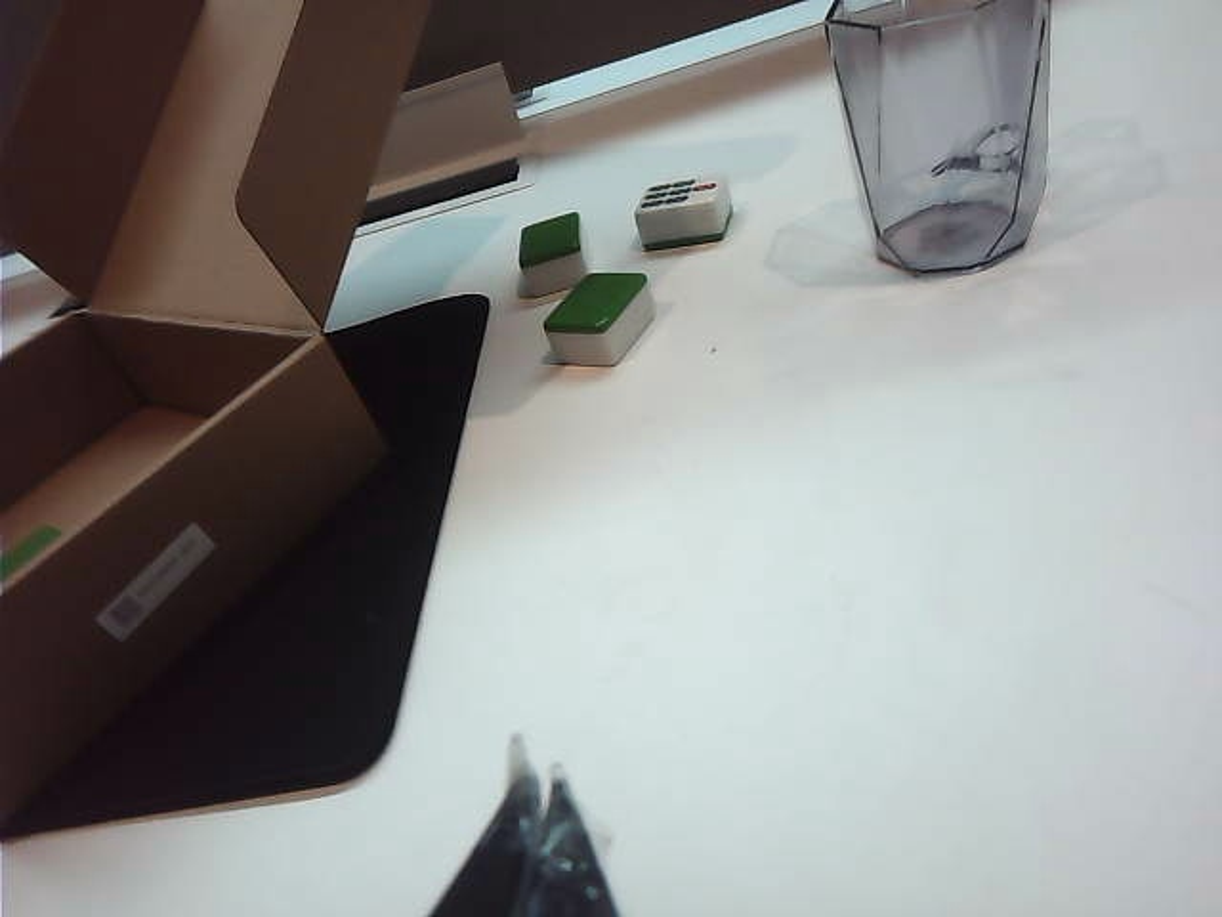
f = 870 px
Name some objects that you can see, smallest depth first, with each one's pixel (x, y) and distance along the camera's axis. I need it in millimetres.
black mouse pad: [298, 686], 277 mm
clear plastic cup: [946, 102], 312 mm
cardboard box: [197, 172], 427 mm

